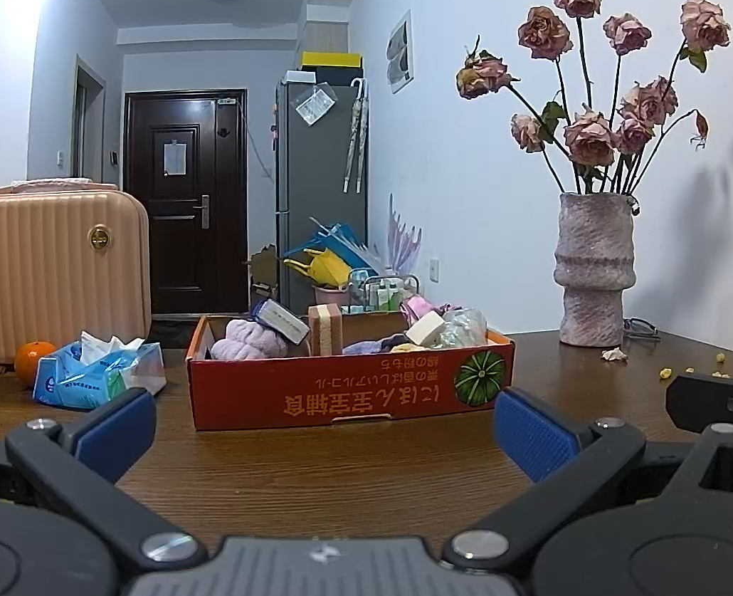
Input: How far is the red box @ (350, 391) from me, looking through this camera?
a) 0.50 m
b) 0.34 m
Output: a)
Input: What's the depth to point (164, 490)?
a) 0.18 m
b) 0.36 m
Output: b)
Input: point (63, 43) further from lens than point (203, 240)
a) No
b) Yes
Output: a)
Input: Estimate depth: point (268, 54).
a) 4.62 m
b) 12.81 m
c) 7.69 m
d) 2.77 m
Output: a)
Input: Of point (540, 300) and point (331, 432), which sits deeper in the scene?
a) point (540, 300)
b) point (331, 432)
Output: a)
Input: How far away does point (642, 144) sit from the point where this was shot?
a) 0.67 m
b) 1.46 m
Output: a)
